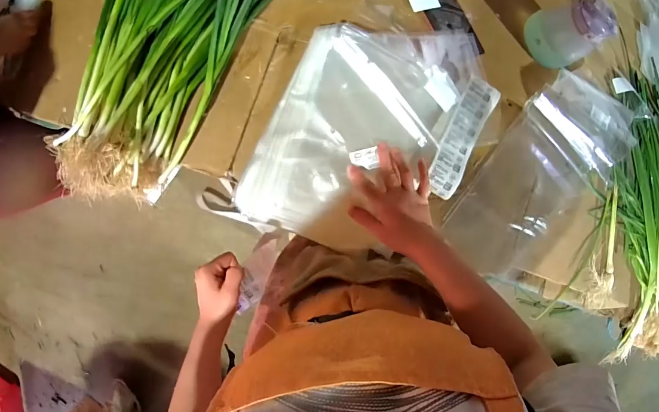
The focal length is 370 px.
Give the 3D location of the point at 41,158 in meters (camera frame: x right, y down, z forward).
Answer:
(-0.542, -0.095, 0.538)

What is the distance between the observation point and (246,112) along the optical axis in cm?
53.8

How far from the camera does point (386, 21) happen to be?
0.529 meters

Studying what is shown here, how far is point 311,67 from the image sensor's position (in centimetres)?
51.5

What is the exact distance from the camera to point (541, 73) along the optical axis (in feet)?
1.866

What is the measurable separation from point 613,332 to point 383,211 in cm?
69.5

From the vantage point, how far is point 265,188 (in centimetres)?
52.7

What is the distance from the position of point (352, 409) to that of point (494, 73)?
22.35 inches

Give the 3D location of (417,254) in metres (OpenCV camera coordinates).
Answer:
(0.118, 0.064, 0.483)

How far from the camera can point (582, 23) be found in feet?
1.354

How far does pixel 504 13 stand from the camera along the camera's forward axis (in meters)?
0.546

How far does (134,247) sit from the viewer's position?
136.4 cm

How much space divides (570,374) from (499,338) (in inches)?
4.86

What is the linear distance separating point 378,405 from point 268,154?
38.4 cm

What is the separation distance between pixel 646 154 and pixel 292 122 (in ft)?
2.462

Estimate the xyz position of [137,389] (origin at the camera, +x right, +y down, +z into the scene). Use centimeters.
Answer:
(-89.4, 85.9, 140.4)

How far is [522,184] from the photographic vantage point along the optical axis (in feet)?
1.913
